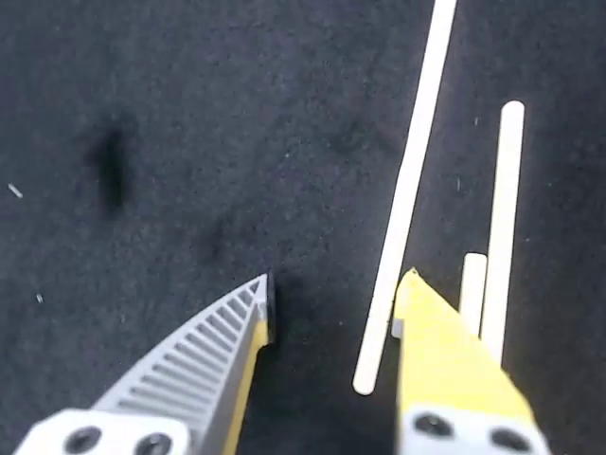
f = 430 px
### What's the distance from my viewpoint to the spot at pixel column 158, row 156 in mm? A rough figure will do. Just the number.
140

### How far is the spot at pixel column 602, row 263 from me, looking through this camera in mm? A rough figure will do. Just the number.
134

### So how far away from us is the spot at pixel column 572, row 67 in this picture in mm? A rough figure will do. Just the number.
139

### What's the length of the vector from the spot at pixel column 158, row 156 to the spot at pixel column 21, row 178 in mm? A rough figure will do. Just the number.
45

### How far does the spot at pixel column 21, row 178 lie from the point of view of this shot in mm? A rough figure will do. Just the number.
140

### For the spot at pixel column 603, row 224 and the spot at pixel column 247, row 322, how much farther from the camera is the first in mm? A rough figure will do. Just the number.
27

